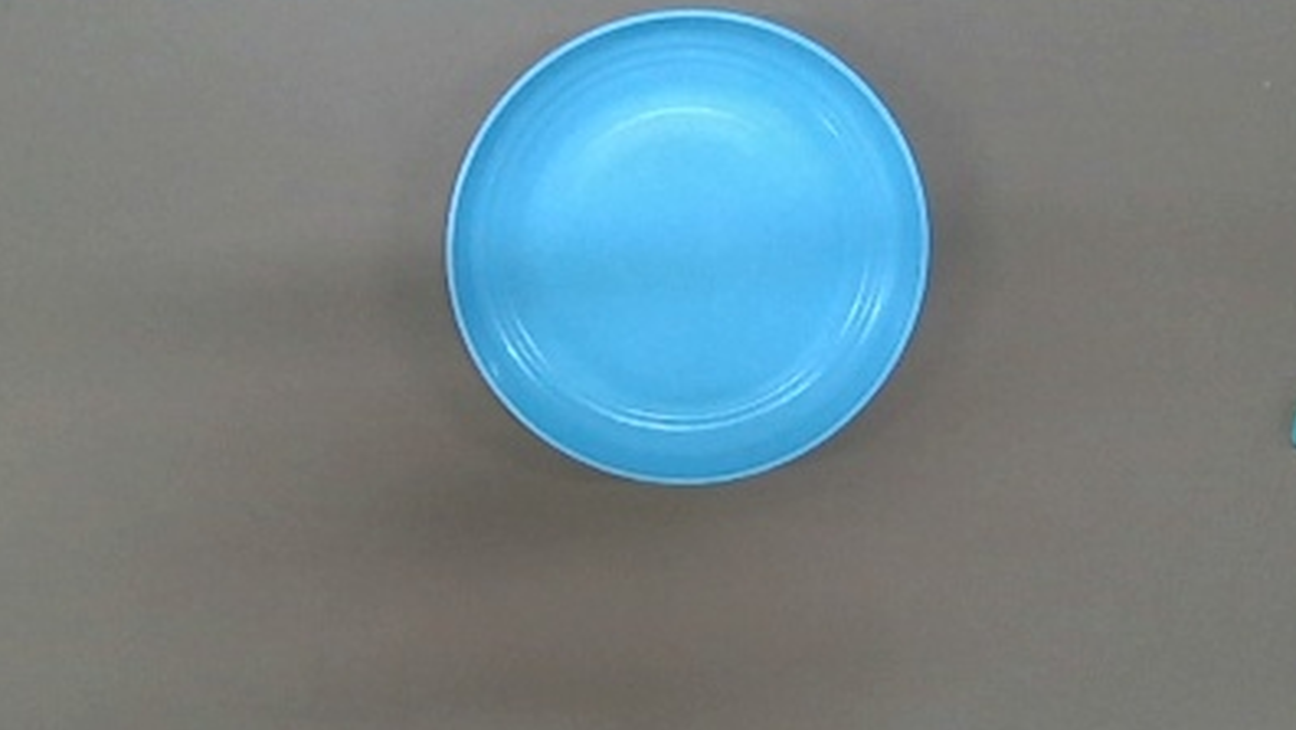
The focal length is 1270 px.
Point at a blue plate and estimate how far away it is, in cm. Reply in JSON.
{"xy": [688, 240], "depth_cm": 53.9}
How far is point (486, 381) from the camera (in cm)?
55.9
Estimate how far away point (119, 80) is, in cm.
51.7
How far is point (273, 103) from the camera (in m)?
0.521
